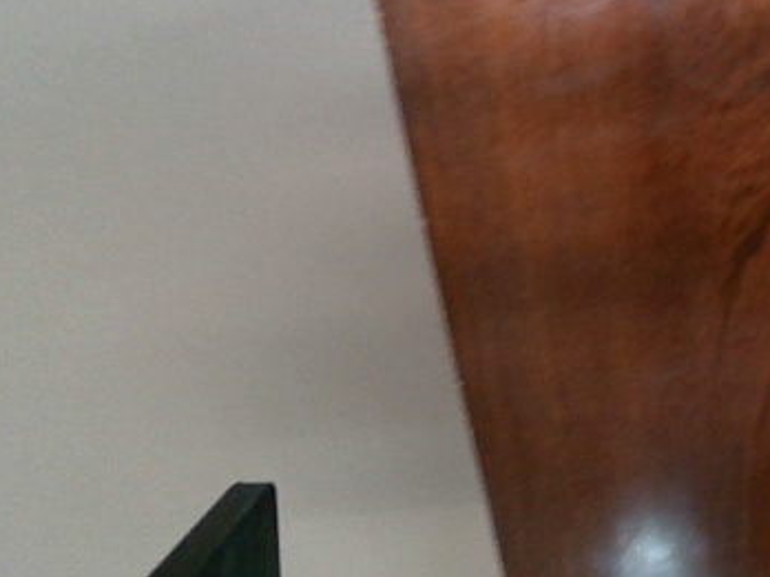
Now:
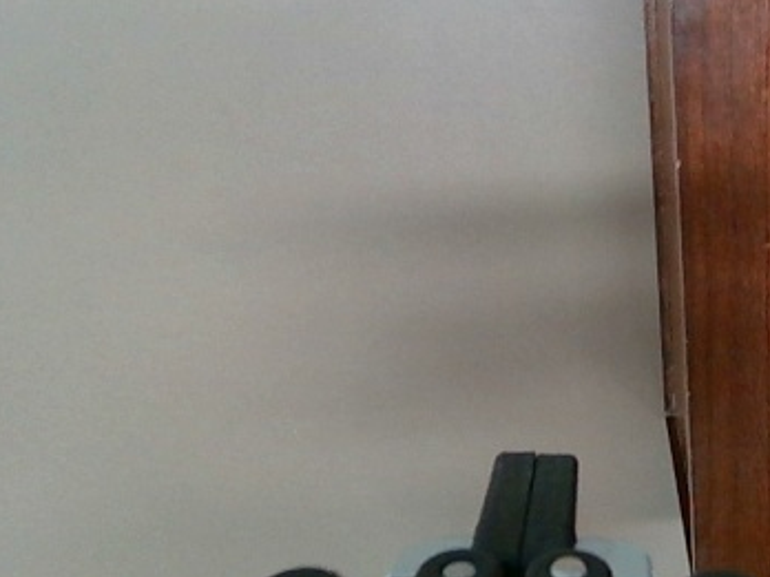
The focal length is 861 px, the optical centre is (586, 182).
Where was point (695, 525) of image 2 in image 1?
[500, 543]
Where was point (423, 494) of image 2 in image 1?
[324, 483]
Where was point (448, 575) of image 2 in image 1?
on the gripper
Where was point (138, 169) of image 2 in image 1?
[4, 204]
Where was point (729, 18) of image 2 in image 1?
[450, 80]
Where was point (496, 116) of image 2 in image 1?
[340, 129]
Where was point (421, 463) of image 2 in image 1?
[318, 456]
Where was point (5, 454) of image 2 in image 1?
out of view
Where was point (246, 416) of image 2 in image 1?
[148, 424]
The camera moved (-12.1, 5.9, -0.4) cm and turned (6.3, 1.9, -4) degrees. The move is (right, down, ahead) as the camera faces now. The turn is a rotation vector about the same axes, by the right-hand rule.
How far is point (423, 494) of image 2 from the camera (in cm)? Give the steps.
Match in image 1: (324, 483)
Lens distortion: small
Corrected for the turn = (324, 483) rotated by (-6.3, -1.9, 4) degrees = (255, 577)
Disparity in x = 255 - 423 = -168 px
Pixels from centre = 255 - 586 = -331 px
Depth = (focal length · move right - pixels from centre · move ahead) / disparity = (861 · (-12.1) - (-331) · (-0.4)) / (-168) = (-10418.1 - 132.4) / (-168) = -10550.5 / (-168) = 62.8 cm
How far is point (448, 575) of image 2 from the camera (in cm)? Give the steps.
Match in image 1: it moves with the camera, so can't triangulate
Estimated depth ≈ 11.6 cm
